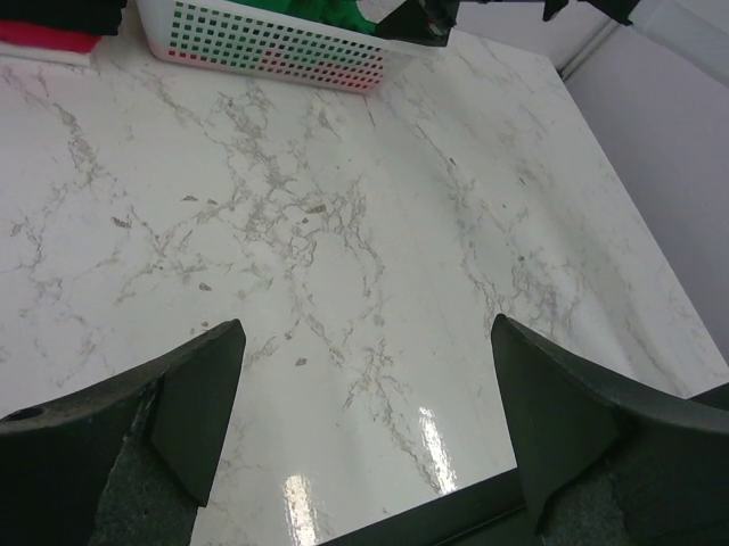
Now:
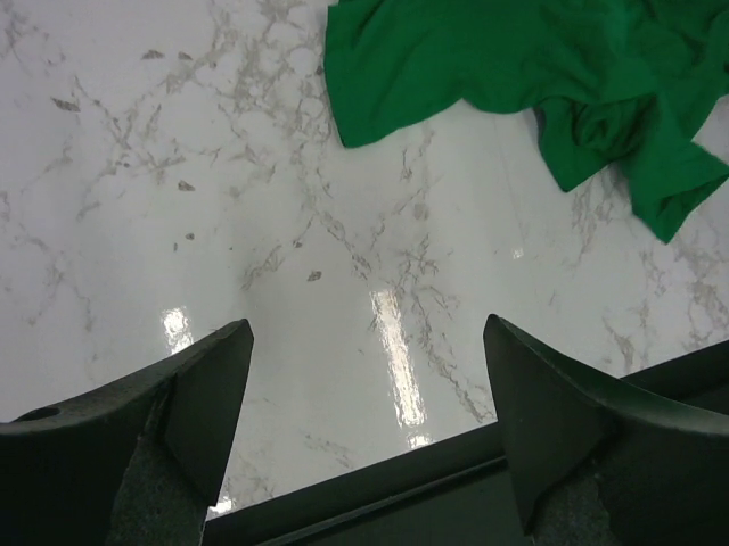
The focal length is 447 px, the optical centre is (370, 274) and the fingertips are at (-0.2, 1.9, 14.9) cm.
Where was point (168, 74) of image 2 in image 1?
[199, 211]
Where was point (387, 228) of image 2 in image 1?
[355, 330]
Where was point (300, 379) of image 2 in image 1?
[288, 447]
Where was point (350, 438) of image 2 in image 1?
[331, 505]
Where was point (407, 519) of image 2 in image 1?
out of view
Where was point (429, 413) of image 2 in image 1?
[397, 483]
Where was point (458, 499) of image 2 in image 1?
out of view
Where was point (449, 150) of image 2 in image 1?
[395, 279]
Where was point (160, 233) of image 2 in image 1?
[181, 320]
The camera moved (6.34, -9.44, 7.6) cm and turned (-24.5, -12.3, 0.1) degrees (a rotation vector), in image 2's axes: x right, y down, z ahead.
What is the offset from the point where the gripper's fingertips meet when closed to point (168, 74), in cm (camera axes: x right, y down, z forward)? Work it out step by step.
Match in image 1: (199, 211)
Lens distortion: small
Corrected for the turn = (199, 211) rotated by (24.5, 12.3, -0.1) degrees = (284, 0)
Shift in x = 284 - 168 = 116 px
Pixels from centre = 284 - 370 = -86 px
Depth = (focal length × move right - pixels from centre × move ahead) / shift = (447 × 6.34 - (-86) × 7.6) / 116 = (2833.98 - (-653.6)) / 116 = 3487.58 / 116 = 30.1 cm
Right of the camera ≈ -13.8 cm
Down from the camera ≈ -13.6 cm
From the fingertips = (right, down, depth) - fingertips = (-13.8, -13.6, 30.1) - (-0.2, 1.9, 14.9) = (-13.6, -15.5, 15.2) cm
Between the fingers? no
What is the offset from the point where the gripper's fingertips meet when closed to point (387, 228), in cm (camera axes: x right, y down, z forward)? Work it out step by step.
Match in image 1: (355, 330)
Lens distortion: small
Corrected for the turn = (355, 330) rotated by (24.5, 12.3, -0.1) degrees = (455, 133)
Shift in y = 133 - 228 = -95 px
Pixels from centre = 133 - 274 = -141 px
Depth = (focal length × move down - pixels from centre × move ahead) / shift = (447 × (-9.44) - (-141) × 7.6) / (-95) = (-4219.68 - (-1071.6)) / (-95) = -3148.08 / (-95) = 33.1 cm
Right of the camera = (x - centre x) × depth / focal length = (387 - 370) × 33.1 / 447 = 1.3 cm
Down from the camera = (y - centre y) × depth / focal length = (228 - 274) × 33.1 / 447 = -3.4 cm
From the fingertips = (right, down, depth) - fingertips = (1.3, -3.4, 33.1) - (-0.2, 1.9, 14.9) = (1.5, -5.3, 18.2) cm
Between the fingers? no
